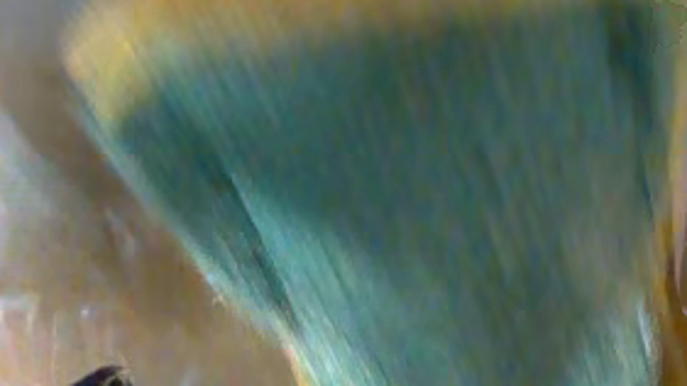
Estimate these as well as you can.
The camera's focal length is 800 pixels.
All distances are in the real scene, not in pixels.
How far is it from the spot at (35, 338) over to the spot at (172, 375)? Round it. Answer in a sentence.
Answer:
The spot at (35, 338) and the spot at (172, 375) sit about 0.02 meters from each other.
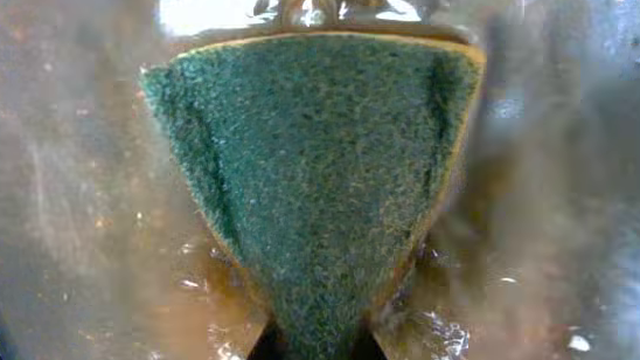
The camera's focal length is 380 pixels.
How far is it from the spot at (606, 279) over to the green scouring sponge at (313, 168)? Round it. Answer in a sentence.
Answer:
The spot at (606, 279) and the green scouring sponge at (313, 168) sit about 0.08 meters from each other.
